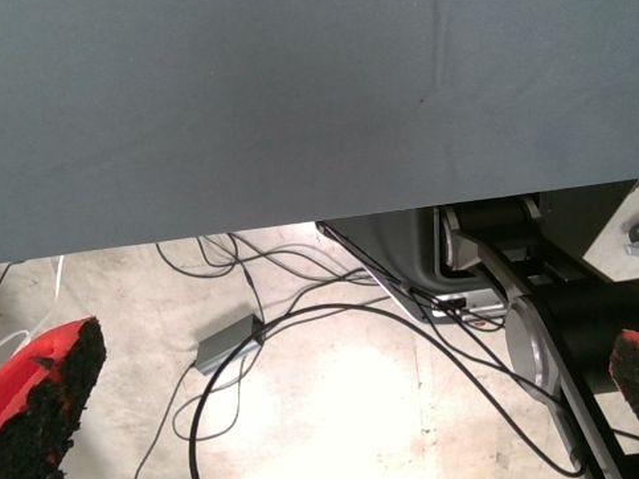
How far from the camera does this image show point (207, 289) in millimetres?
1347

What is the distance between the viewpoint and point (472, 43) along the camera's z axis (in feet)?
0.85

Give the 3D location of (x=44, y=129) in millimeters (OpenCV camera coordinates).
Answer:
(-148, -60, 273)

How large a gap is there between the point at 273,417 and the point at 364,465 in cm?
38.3

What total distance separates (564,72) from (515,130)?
3.8 cm

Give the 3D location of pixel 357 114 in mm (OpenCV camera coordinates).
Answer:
(21, -68, 278)

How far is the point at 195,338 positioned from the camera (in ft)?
4.72

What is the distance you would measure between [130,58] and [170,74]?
2.1 centimetres

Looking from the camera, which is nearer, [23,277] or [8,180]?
[8,180]

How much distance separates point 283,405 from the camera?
155.0cm

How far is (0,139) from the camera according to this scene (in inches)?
10.81

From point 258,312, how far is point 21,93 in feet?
3.83

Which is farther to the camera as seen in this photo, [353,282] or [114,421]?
[114,421]

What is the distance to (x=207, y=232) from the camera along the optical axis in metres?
0.31

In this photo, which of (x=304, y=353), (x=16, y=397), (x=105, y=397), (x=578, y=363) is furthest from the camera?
(x=105, y=397)

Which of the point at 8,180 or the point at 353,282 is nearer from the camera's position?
the point at 8,180

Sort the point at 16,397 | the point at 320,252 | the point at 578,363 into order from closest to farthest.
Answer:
1. the point at 16,397
2. the point at 578,363
3. the point at 320,252

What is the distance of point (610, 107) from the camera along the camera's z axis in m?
0.28

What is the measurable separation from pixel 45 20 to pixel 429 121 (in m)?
0.20

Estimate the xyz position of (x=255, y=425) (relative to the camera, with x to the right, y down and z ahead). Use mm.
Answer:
(-195, 568, 1599)

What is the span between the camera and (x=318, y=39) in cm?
25.5

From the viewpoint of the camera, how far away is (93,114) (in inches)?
10.62

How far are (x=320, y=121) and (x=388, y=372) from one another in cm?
129.5
